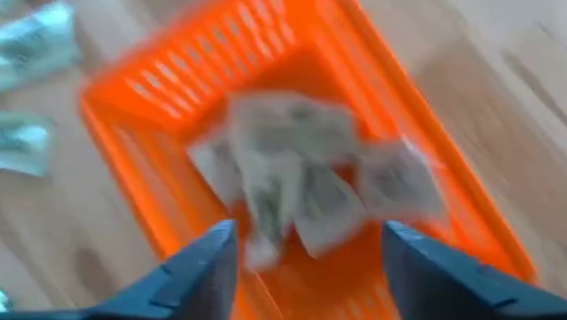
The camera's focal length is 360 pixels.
farther item, the surface at [411, 242] vs the surface at [170, 251]:
surface at [170, 251]
camera-to-surface at [20, 256] distance (cm):
20.5
depth to the surface at [406, 288] (cm):
8.9
the surface at [96, 212]/the surface at [202, 309] closer to camera:
surface at [202, 309]
